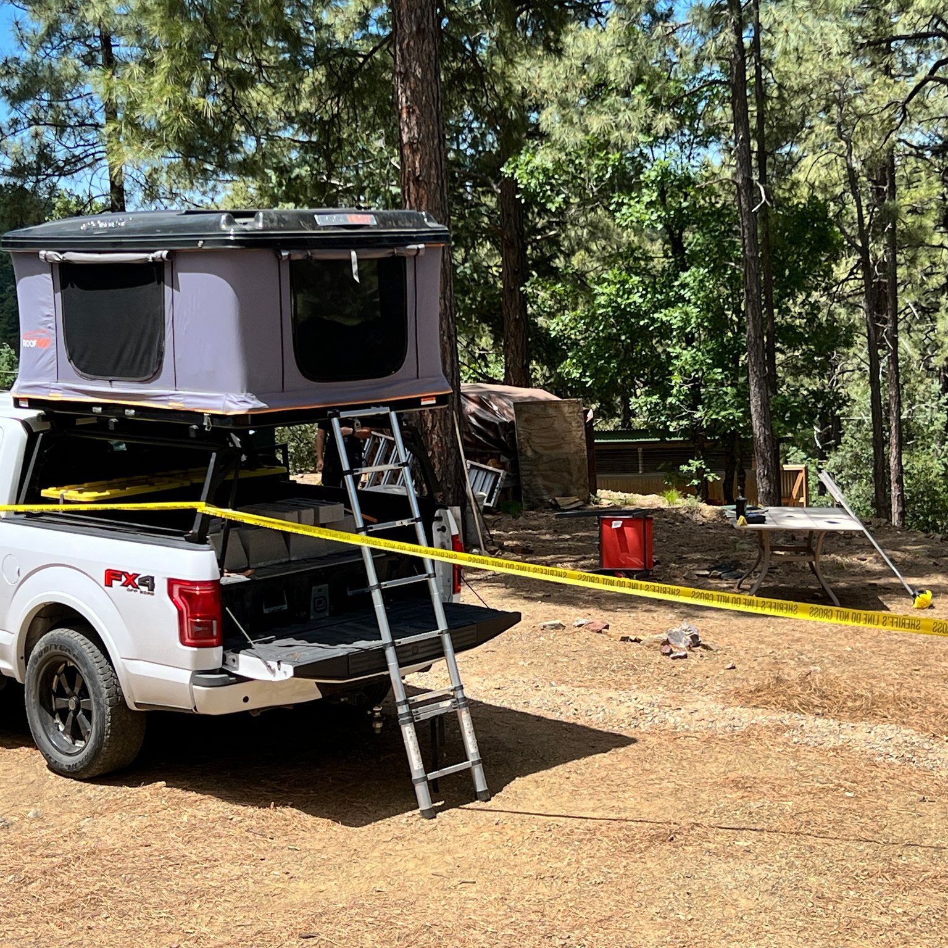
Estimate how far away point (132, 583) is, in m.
5.820
